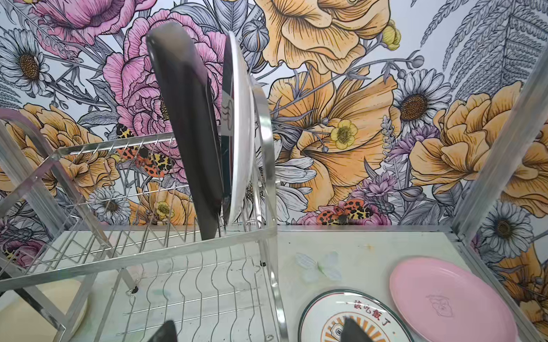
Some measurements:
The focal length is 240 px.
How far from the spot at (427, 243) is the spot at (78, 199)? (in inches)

30.3

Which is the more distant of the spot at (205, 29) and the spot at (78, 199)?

spot at (205, 29)

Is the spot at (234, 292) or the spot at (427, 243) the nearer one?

spot at (234, 292)

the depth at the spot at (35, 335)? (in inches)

16.8

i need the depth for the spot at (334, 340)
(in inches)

16.5

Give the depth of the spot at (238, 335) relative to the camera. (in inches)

16.9

